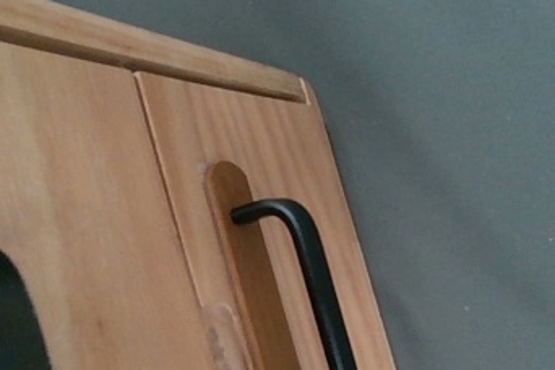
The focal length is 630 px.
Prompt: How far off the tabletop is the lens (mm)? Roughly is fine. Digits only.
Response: 351

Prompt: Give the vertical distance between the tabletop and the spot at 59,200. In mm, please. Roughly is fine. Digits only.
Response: 214

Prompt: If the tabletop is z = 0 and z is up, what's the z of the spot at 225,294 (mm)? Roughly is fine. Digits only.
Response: 147

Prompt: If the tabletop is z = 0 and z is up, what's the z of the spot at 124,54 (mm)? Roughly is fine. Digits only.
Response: 166

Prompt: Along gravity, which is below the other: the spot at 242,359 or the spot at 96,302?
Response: spot at 242,359

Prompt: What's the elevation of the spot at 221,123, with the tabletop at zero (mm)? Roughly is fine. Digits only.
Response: 111

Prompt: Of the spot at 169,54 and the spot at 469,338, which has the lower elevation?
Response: spot at 469,338

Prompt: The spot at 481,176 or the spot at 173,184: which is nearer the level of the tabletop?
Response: spot at 481,176

